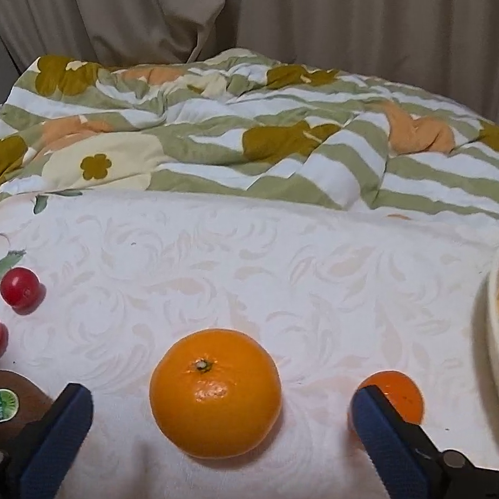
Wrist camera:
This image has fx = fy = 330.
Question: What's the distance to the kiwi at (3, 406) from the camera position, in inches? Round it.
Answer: Around 5 in.

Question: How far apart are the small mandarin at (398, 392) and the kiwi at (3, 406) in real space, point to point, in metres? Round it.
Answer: Straight line: 0.19 m.

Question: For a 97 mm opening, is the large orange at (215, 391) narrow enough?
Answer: yes

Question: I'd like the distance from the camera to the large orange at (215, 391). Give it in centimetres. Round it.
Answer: Somewhere near 12 cm.

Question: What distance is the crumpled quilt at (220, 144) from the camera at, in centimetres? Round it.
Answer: The camera is 60 cm from the crumpled quilt at (220, 144).

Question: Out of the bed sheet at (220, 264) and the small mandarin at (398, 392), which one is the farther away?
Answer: The farther one is the bed sheet.

